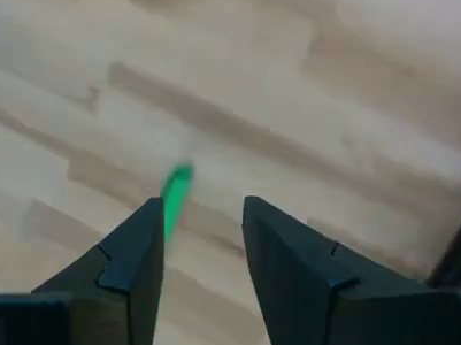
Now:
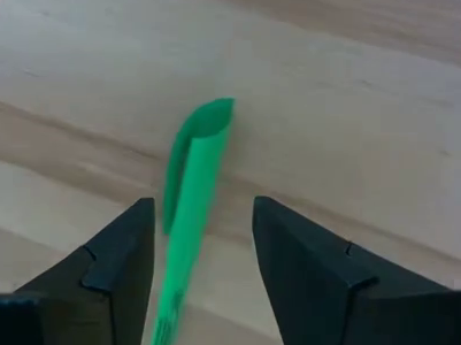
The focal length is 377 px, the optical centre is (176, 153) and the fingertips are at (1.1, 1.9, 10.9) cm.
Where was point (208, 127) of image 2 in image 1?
[182, 175]
